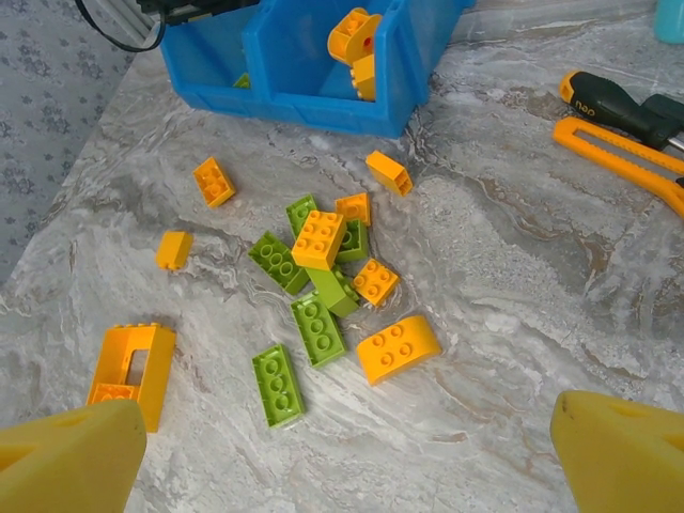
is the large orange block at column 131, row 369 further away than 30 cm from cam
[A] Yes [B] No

[A] Yes

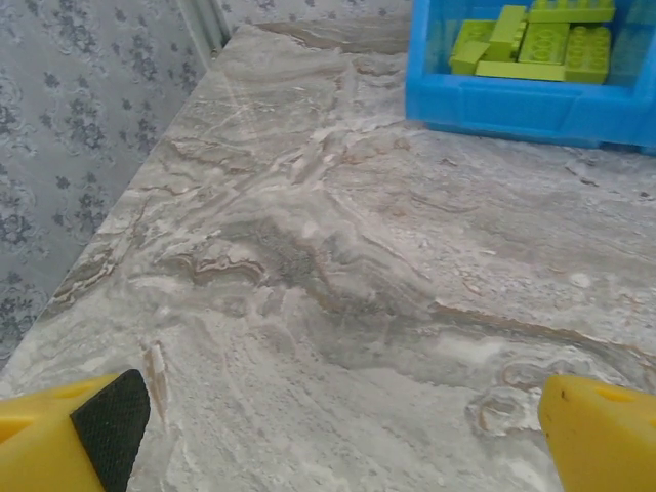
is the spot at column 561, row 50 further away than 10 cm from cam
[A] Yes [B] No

[A] Yes

